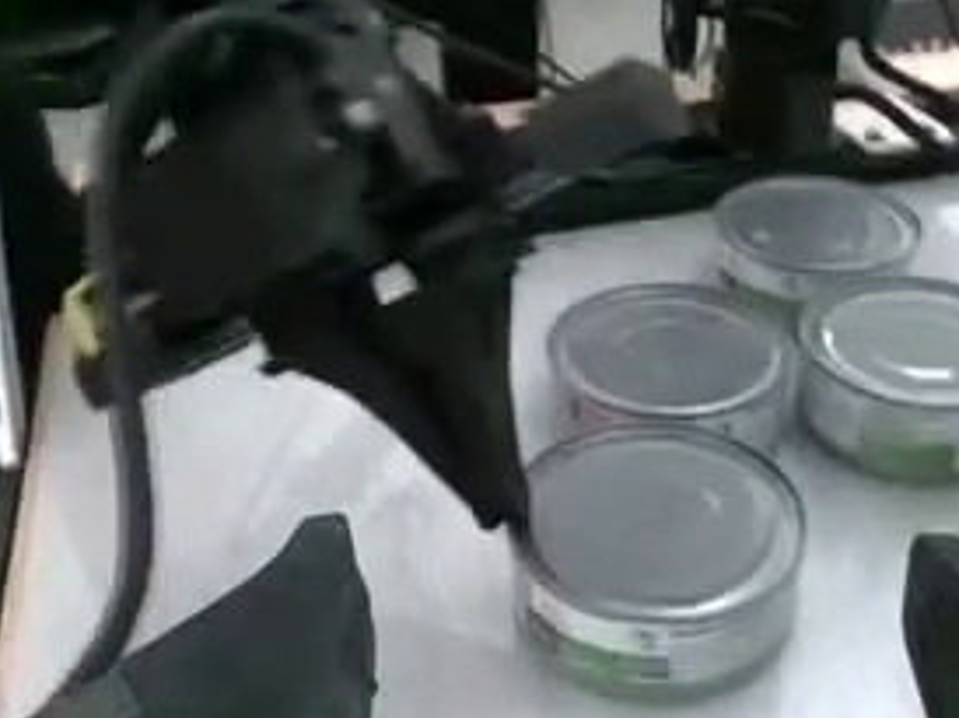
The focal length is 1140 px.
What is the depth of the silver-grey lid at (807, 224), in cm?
50.4
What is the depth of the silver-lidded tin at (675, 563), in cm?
32.6
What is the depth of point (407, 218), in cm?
27.4
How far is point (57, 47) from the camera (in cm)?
25.1
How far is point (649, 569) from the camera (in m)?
0.323
